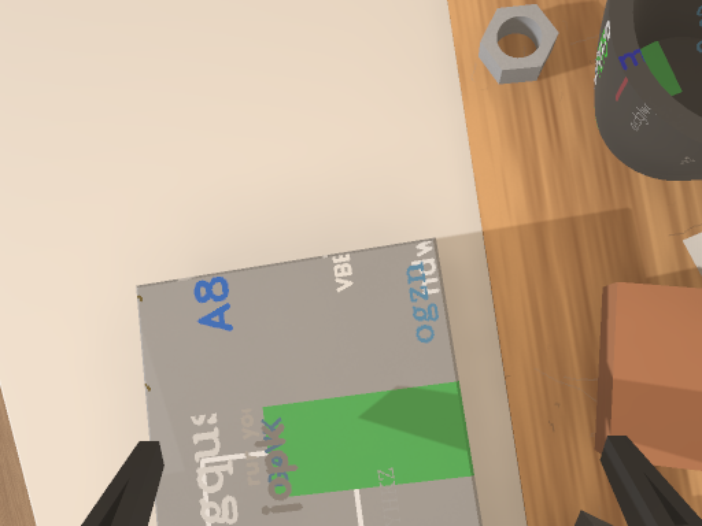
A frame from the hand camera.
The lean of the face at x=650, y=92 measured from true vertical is 90 deg.
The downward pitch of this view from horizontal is 79 deg.
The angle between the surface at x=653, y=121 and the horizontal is 86 deg.
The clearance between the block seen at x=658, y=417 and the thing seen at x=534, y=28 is 65mm.
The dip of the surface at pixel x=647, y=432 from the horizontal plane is 0 deg.
